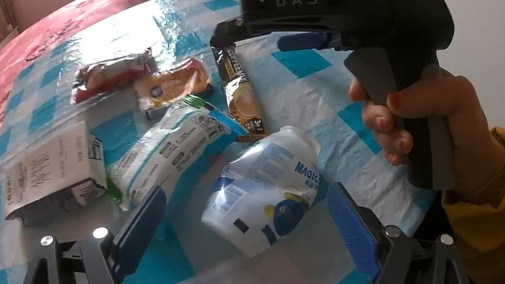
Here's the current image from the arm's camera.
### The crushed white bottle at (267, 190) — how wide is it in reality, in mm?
55 mm

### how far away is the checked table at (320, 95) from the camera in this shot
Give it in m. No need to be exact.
0.21 m

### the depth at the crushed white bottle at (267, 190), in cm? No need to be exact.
12 cm

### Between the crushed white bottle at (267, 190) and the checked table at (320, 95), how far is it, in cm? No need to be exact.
13 cm

